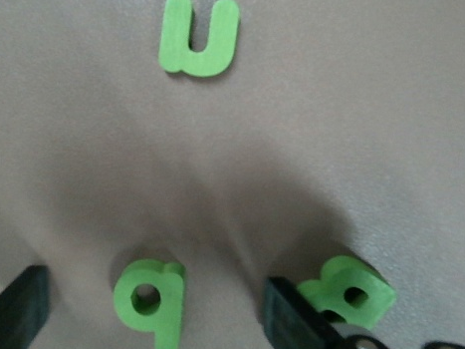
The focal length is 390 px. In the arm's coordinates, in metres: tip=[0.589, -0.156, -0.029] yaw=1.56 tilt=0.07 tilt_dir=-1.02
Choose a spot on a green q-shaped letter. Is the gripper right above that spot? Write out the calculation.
Green q-shaped letter: pixel (151, 301)
Going straight down, the gripper lands at: (160, 285)
Gap right in the image ~ 0.000 m
Gap up in the image ~ 0.006 m (measured parallel to the ground, though from here the point appears below the landing spot)
Image right, in the arm's axes = (cos(yaw), sin(yaw)) = (cos(1.56), sin(1.56)) = (0.011, 1.000)
Image up, in the arm's axes = (-sin(yaw), cos(yaw)) = (-1.000, 0.011)
Move = gap right * image right + gap up * image up = 0.000 * (0.011, 1.000) + 0.006 * (-1.000, 0.011) = (-0.006, 0.000) m
New position = tip + move = (0.589, -0.156) + (-0.006, 0.000) = (0.583, -0.156) m
Length of the move = sqrt((-0.006)**2 + 0.000**2) = 0.006 m
Lined up (within 0.02 m)? 0.006 < 0.02, so yes
